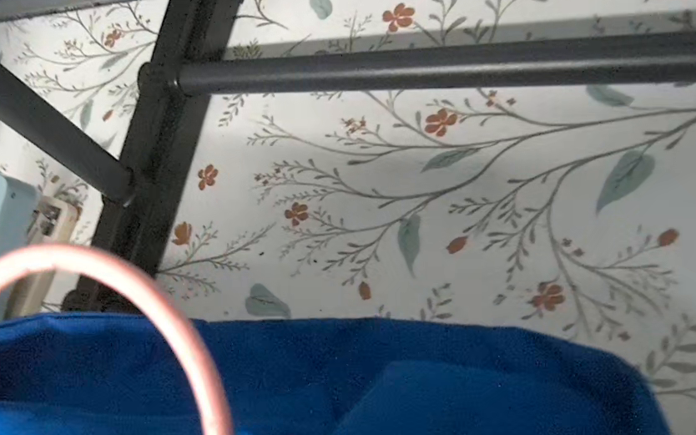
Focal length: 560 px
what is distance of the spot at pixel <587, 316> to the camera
The depth of the spot at pixel <587, 316> is 11.0 in.
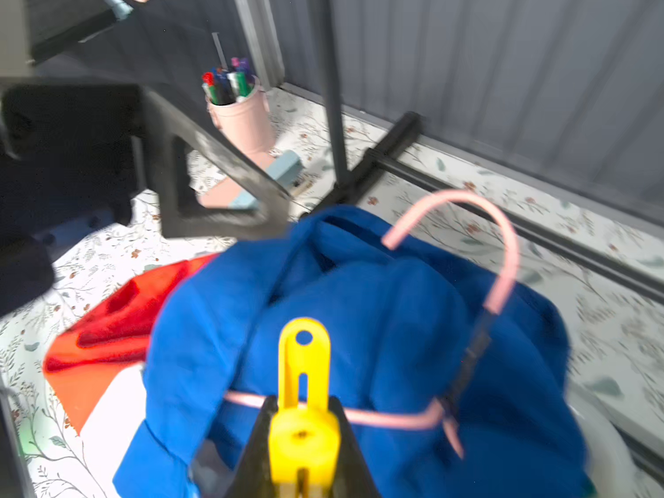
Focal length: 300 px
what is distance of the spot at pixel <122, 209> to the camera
The depth of the spot at pixel <122, 209> is 5.4 in.
